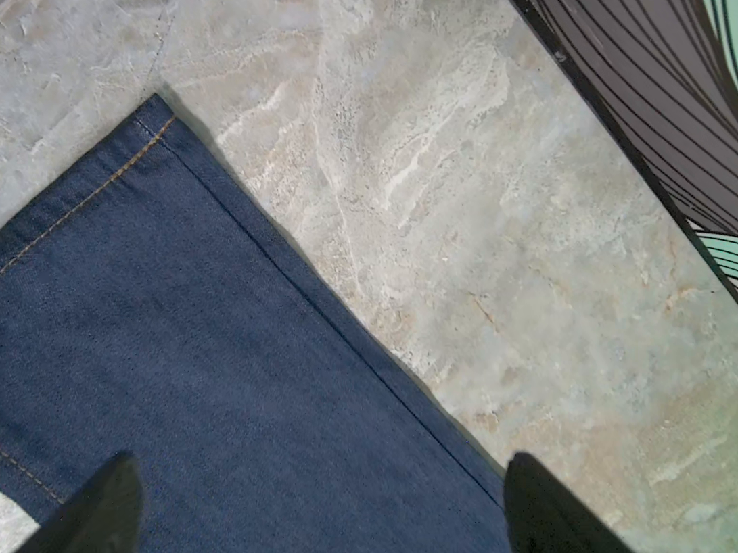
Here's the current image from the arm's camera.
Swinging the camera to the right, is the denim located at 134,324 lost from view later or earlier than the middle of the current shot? Earlier
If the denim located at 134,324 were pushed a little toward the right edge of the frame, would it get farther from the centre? No
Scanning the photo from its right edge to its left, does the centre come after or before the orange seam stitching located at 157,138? Before
